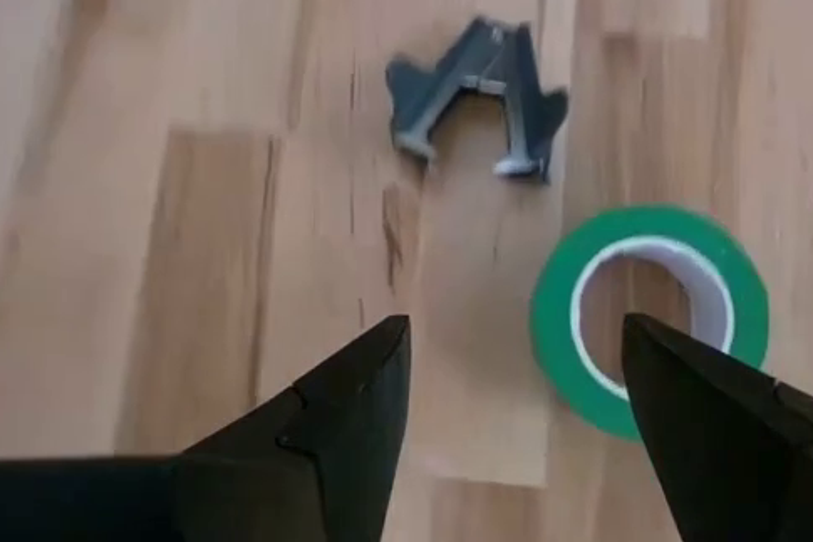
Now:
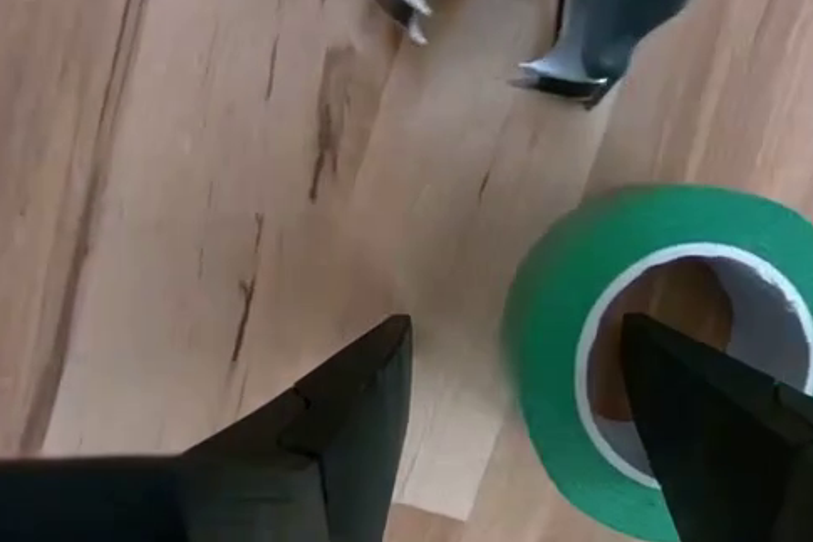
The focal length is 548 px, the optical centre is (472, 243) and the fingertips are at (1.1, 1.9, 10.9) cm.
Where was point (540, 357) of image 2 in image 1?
[552, 335]
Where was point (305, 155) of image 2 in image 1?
[381, 260]
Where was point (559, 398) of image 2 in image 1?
[567, 357]
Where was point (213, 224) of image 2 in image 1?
[333, 318]
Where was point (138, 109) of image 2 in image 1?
[278, 260]
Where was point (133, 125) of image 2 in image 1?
[276, 270]
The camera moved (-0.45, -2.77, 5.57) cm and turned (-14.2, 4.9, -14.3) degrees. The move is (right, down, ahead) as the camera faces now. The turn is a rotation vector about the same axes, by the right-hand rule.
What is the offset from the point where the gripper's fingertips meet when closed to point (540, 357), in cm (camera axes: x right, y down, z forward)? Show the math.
In image 1: (552, 335)
Lens distortion: small
Without the rotation = (552, 335) rotated by (14.2, -4.9, 14.3) degrees = (496, 210)
Disparity in y = 210 − 357 = -147 px
Pixels from centre = 210 − 243 = -33 px
Depth = (focal length × move down − pixels from centre × move ahead) ÷ disparity = (548 × (-2.77) − (-33) × 5.57) ÷ (-147) = (-1517.96 − (-183.81)) ÷ (-147) = -1334.15 ÷ (-147) = 9.1 cm
Right of the camera = (x − centre x) × depth ÷ focal length = (540 − 472) × 9.1 ÷ 548 = 1.1 cm
Down from the camera = (y − centre y) × depth ÷ focal length = (357 − 243) × 9.1 ÷ 548 = 1.9 cm
Offset = (right, down, depth) − fingertips = (1.1, 1.9, 9.1) − (1.1, 1.9, 10.9) = (0.0, 0.0, -1.8) cm
Between the fingers? yes
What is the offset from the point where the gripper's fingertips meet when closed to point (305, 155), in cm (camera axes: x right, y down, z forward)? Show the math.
In image 1: (381, 260)
Lens distortion: small
Without the rotation = (381, 260) rotated by (14.2, -4.9, 14.3) degrees = (345, 92)
Disparity in y = 92 − 155 = -63 px
Pixels from centre = 92 − 243 = -151 px
Depth = (focal length × move down − pixels from centre × move ahead) ÷ disparity = (548 × (-2.77) − (-151) × 5.57) ÷ (-63) = (-1517.96 − (-841.07)) ÷ (-63) = -676.89 ÷ (-63) = 10.7 cm
Right of the camera = (x − centre x) × depth ÷ focal length = (305 − 472) × 10.7 ÷ 548 = -3.3 cm
Down from the camera = (y − centre y) × depth ÷ focal length = (155 − 243) × 10.7 ÷ 548 = -1.7 cm
Offset = (right, down, depth) − fingertips = (-3.3, -1.7, 10.7) − (1.1, 1.9, 10.9) = (-4.4, -3.6, -0.2) cm
Between the fingers? no
